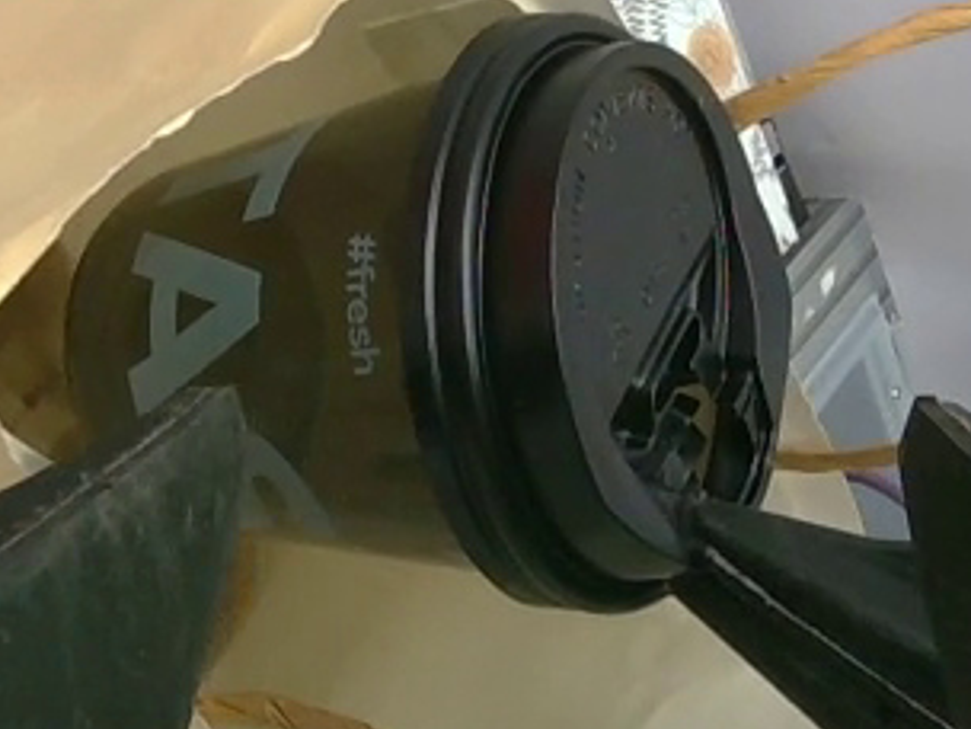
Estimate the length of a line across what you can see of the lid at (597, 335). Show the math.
True size ≈ 8.4 cm
Endpoints: (597, 20), (597, 609)
Size in the image = 609 - 20 = 589 px
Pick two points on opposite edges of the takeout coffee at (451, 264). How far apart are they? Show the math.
True size ≈ 8.0 cm
Endpoints: (373, 548), (519, 18)
Size in the image = √((519 - 373)² + (548 - 18)²) = 550 px
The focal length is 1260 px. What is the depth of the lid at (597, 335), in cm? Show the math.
Depth = focal length · true size / size in the image = 1260 · 8.4 / 589 = 18.0 cm
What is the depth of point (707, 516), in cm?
18.3
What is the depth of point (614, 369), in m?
0.173
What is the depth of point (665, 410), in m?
0.190
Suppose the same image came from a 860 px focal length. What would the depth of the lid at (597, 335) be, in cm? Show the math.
Depth = focal length · true size / size in the image = 860 · 8.4 / 589 = 12.3 cm
